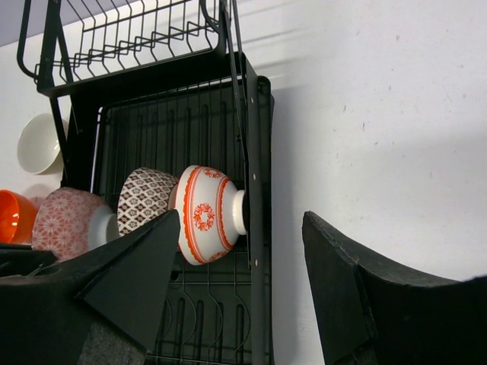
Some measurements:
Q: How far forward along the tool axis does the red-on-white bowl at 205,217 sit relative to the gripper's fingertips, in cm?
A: 8.0
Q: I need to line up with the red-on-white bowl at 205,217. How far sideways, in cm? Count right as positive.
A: -3.8
